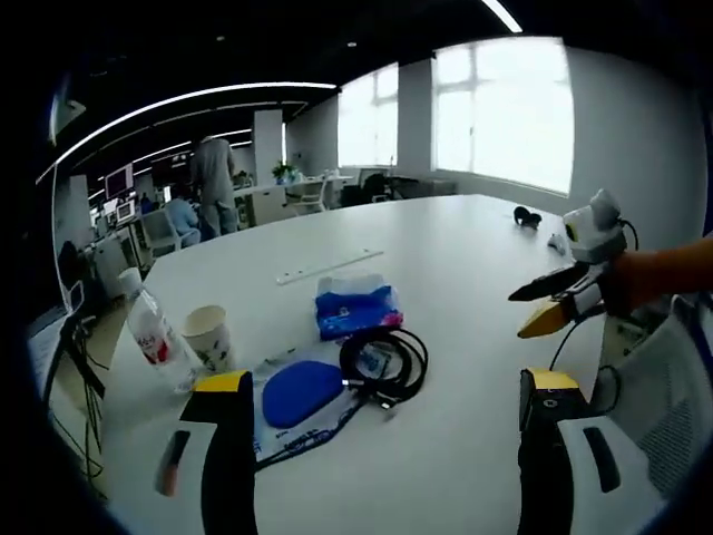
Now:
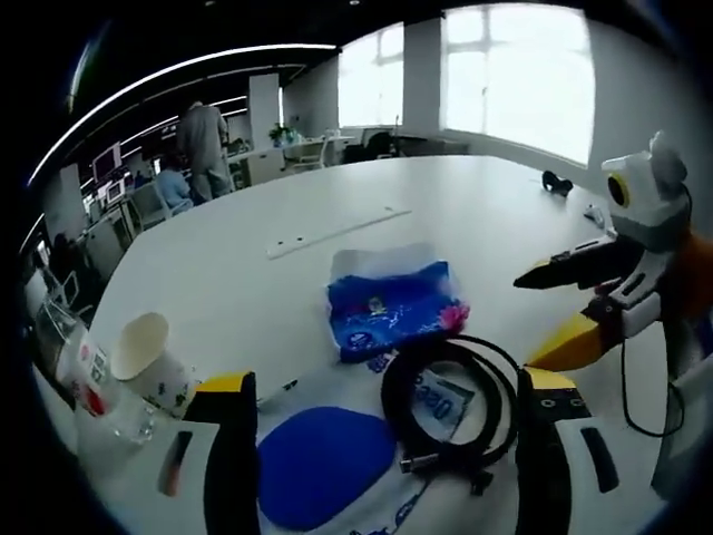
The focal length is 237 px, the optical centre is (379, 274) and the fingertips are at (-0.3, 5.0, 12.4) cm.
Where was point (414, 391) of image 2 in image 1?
[358, 355]
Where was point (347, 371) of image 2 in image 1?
[323, 345]
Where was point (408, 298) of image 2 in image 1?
[364, 307]
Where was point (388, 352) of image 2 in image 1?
[347, 335]
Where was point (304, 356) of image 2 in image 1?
[300, 338]
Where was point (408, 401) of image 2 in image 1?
[354, 359]
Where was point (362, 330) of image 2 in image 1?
[334, 323]
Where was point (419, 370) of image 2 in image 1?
[363, 345]
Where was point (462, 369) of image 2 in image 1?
[391, 346]
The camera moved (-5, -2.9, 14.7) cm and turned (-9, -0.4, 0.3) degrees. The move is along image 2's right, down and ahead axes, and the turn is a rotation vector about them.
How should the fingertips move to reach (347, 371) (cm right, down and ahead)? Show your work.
Match in image 1: (323, 345)
Lens distortion: small
Without the rotation = (323, 345) rotated by (9, 0.4, -0.3) degrees = (327, 306)
Disparity in y = 306 - 371 = -65 px
Pixels from centre = 306 - 274 = 32 px
Depth = (focal length * move down - pixels from centre * move ahead) / disparity = (237 * (-2.9) - 32 * 14.7) / (-65) = (-687.3 - 470.4) / (-65) = -1157.7 / (-65) = 17.8 cm
Right of the camera: about -2.6 cm
Down from the camera: about 7.8 cm
From the fingertips = (right, down, depth) - fingertips = (-2.6, 7.8, 17.8) - (-0.3, 5.0, 12.4) = (-2.3, 2.8, 5.4) cm
Between the fingers? no
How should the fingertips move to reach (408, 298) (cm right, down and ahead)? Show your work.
Match in image 1: (364, 307)
Lens distortion: small
Without the rotation = (364, 307) rotated by (9, 0.4, -0.3) degrees = (366, 270)
Disparity in x = 366 - 408 = -42 px
Pixels from centre = 366 - 379 = -13 px
Depth = (focal length * move right - pixels from centre * move ahead) / disparity = (237 * (-5) - (-13) * 14.7) / (-42) = (-1185 - (-191.1)) / (-42) = -993.9 / (-42) = 23.7 cm
Right of the camera = (x - centre x) * depth / focal length = (408 - 379) * 23.7 / 237 = 2.9 cm
Down from the camera = (y - centre y) * depth / focal length = (298 - 274) * 23.7 / 237 = 2.4 cm
From the fingertips = (right, down, depth) - fingertips = (2.9, 2.4, 23.7) - (-0.3, 5.0, 12.4) = (3.2, -2.6, 11.3) cm
Between the fingers? no
